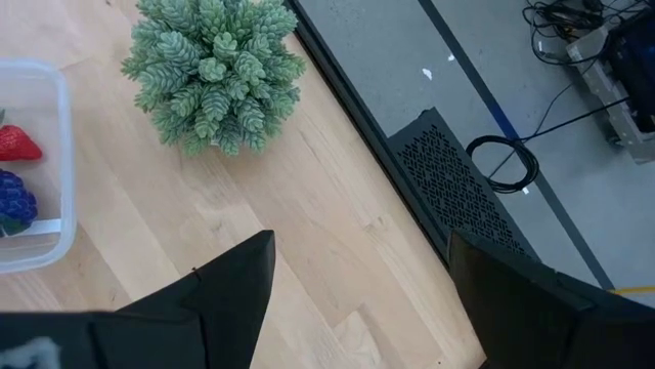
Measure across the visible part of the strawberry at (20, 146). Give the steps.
Actual size ≈ 2.7 cm
Edge pixels: (20, 128), (20, 159)
Apparent size = 159 − 128 = 31 px
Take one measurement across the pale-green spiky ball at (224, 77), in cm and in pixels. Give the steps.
Actual size ≈ 14.0 cm
Edge pixels: (129, 77), (298, 77)
Apparent size = 298 − 129 = 169 px
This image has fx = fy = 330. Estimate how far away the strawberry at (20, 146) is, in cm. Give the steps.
Distance from the camera = focal length × actual size / apparent size = 330 × 2.7 / 31 = 28.7 cm
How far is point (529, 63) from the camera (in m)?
1.73
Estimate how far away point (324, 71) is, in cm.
40.6
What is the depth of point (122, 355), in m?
0.04
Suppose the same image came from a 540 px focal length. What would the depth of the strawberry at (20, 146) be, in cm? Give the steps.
Distance from the camera = focal length × actual size / apparent size = 540 × 2.7 / 31 = 47.0 cm
